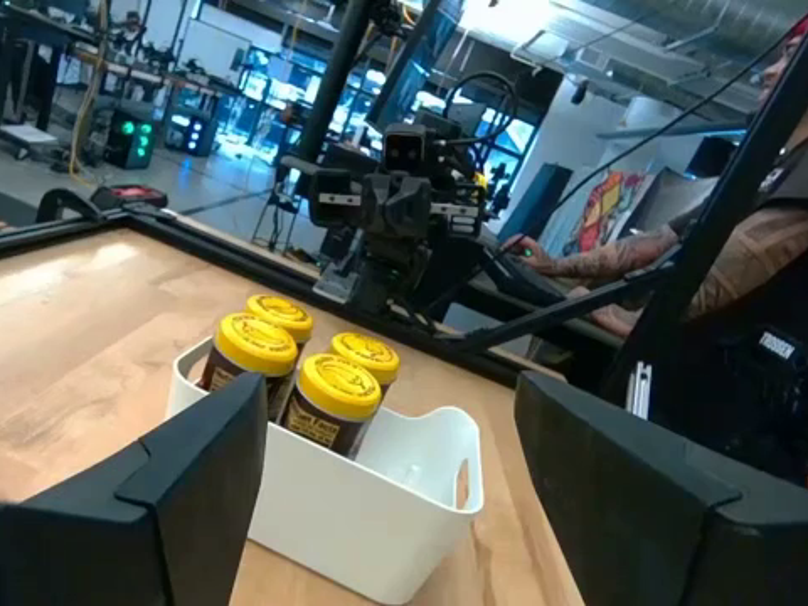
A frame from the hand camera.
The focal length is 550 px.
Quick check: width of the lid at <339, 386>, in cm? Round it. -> approximately 5 cm
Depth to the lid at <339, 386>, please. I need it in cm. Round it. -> approximately 30 cm
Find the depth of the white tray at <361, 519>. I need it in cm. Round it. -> approximately 30 cm
